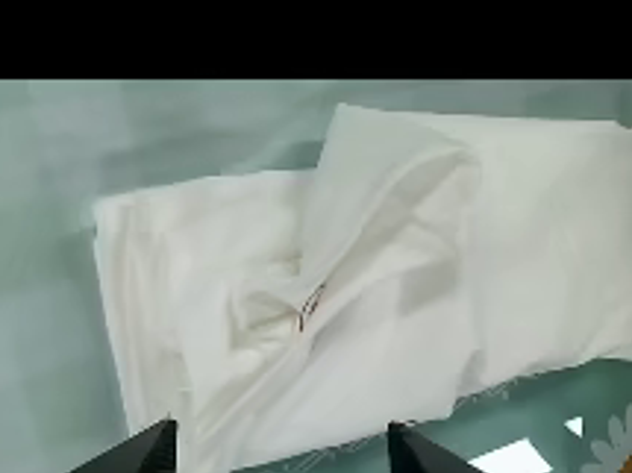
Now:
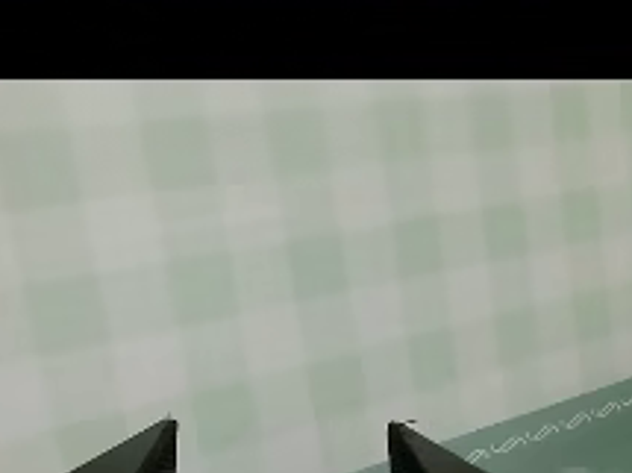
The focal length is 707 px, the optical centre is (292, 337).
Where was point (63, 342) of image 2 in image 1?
[23, 280]
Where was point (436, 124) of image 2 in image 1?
out of view
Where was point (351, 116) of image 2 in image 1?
out of view
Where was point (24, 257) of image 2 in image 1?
out of view
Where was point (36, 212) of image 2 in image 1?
out of view
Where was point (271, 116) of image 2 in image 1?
out of view
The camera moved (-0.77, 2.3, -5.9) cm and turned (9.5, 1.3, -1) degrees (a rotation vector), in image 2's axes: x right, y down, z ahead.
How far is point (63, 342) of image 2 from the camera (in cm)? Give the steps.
Match in image 1: (23, 280)
Lens distortion: small
With the camera's turn undone = (23, 280) rotated by (-9.5, -1.3, 1) degrees = (5, 393)
Parallax in x = 5 - 63 = -58 px
Pixels from centre = 5 - 292 = -287 px
Depth = (focal length * move right - pixels from centre * move ahead) / parallax = (707 * (-0.77) - (-287) * (-5.9)) / (-58) = (-544.39 - 1693.3) / (-58) = -2237.69 / (-58) = 38.6 cm
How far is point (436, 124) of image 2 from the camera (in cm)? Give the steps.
Match in image 1: out of view, so can't triangulate
Depth by eye ~ 48.5 cm
